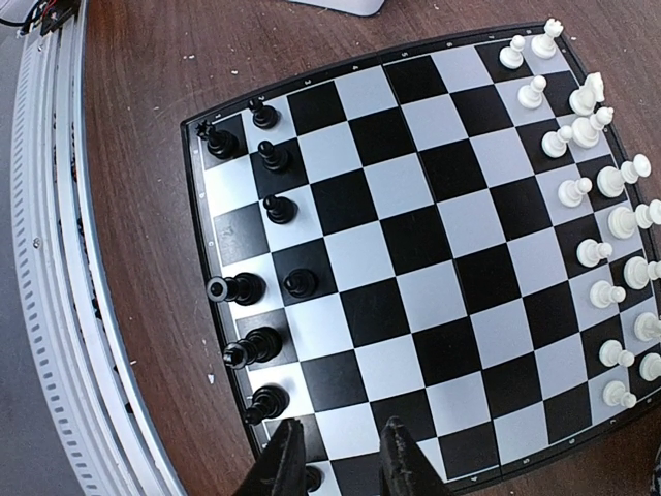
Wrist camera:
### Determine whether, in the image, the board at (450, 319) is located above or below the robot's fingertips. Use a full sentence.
The board at (450, 319) appears above the robot's fingertips in the image.

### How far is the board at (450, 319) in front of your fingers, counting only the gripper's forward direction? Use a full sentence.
Looking down the gripper's axis, the fingertips are behind the board at (450, 319) by 8.4 cm.

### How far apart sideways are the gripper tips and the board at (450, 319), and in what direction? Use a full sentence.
Seen from the wrist camera, the board at (450, 319) is offset from the fingertips by 5.9 cm to the right.

